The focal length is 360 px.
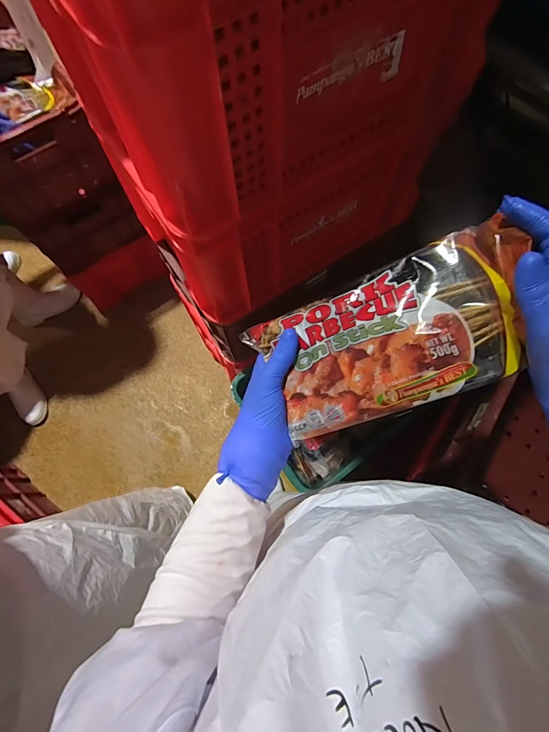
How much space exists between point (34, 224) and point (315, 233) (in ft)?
3.006

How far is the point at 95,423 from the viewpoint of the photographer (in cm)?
139.6

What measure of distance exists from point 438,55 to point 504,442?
761 millimetres

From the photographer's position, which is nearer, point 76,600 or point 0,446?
point 76,600

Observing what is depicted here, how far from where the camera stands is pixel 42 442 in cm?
137.3

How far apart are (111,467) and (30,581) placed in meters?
0.893

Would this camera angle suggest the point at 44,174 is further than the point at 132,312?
No

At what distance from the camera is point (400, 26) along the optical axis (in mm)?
403

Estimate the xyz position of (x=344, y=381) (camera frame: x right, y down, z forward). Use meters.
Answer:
(0.067, 0.015, 0.340)

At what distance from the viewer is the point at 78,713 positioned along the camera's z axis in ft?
0.752

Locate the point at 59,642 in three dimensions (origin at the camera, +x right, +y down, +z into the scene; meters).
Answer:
(-0.299, 0.387, 0.515)

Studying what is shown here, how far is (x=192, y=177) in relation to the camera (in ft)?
1.335

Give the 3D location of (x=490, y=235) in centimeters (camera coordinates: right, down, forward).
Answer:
(16.6, -10.0, 27.2)

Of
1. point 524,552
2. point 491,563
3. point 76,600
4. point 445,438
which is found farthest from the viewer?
point 445,438

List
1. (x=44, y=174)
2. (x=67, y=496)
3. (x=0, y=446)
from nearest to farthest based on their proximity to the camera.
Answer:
(x=44, y=174)
(x=67, y=496)
(x=0, y=446)

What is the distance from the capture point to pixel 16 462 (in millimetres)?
1342

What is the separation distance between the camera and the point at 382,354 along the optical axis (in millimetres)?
324

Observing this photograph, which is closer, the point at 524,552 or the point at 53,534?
the point at 524,552

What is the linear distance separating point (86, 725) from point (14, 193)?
3.946 ft

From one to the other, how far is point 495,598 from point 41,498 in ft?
4.743

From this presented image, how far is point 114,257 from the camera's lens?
1.445m

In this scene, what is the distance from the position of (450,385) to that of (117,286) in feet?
4.777

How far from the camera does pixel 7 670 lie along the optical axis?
0.446 metres
